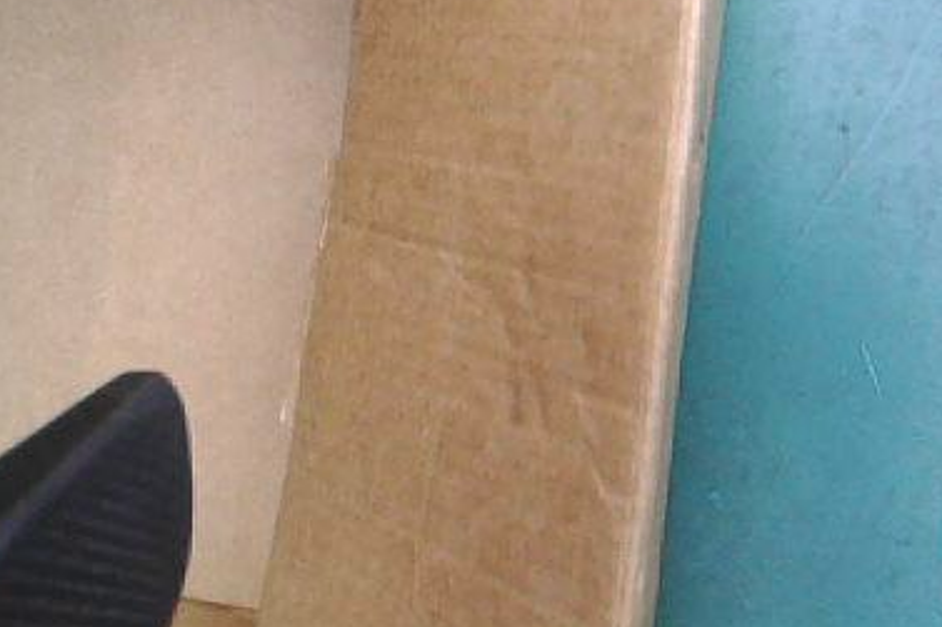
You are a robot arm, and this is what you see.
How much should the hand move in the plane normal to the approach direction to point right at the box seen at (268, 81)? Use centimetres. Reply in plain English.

Move the gripper 7.7 centimetres to the left and 2.2 centimetres down.

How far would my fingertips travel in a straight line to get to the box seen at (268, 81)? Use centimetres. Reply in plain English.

20.9 centimetres, roughly.

